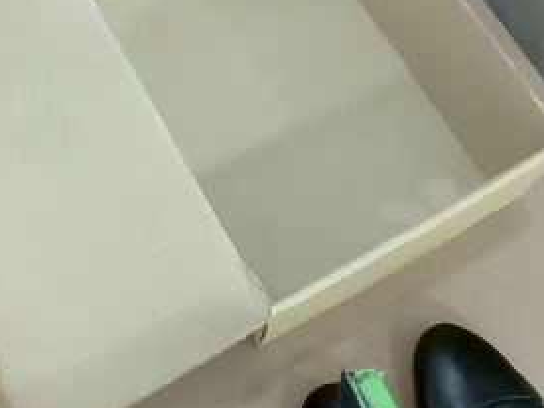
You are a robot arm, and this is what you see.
Is pixel [363, 18] at a shallower depth than pixel [284, 363]? Yes or no? No
Give me the range from the camera to pixel [253, 213]. Answer in mm. 496 mm
What depth would a depth sensor at the camera report for pixel [353, 233]? Answer in mm. 486 mm
